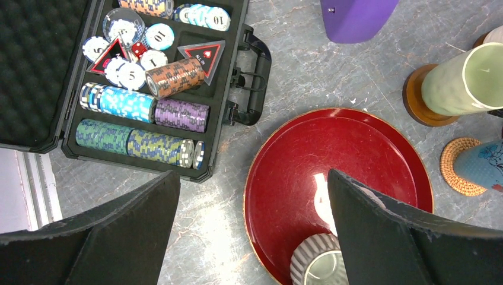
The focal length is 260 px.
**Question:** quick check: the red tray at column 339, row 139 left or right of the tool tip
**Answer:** Right

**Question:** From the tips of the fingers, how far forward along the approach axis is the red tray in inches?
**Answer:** 7.7 inches

